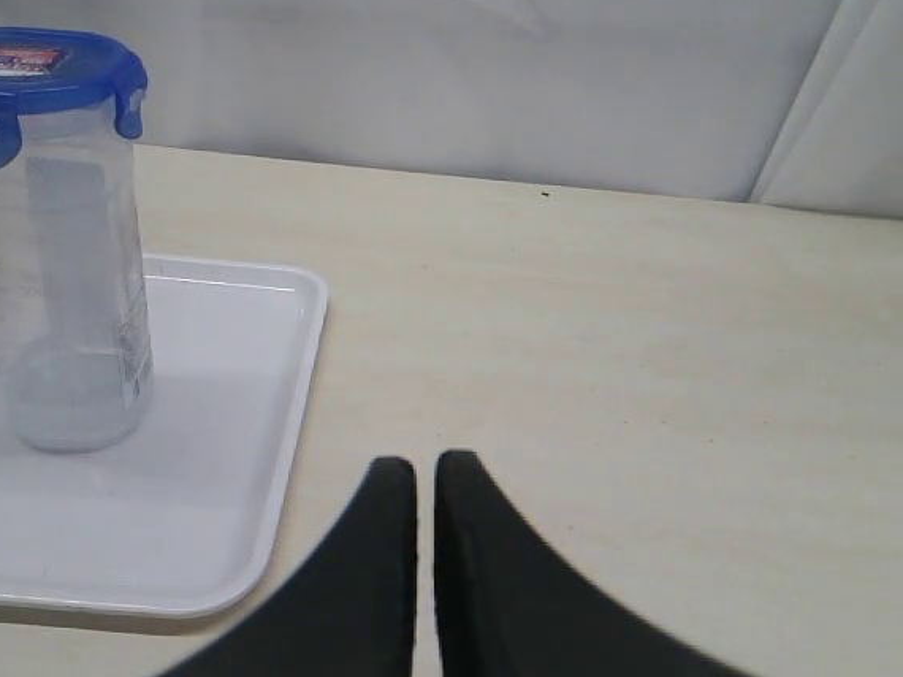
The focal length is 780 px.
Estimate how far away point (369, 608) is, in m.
0.072
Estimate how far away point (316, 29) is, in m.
0.660
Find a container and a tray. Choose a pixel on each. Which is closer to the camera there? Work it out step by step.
Container: at (24, 118), depth ≈ 27.9 cm
Tray: at (154, 525), depth ≈ 35.1 cm
Compare the depths: 27.9 < 35.1
Answer: container
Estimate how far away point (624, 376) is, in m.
0.477
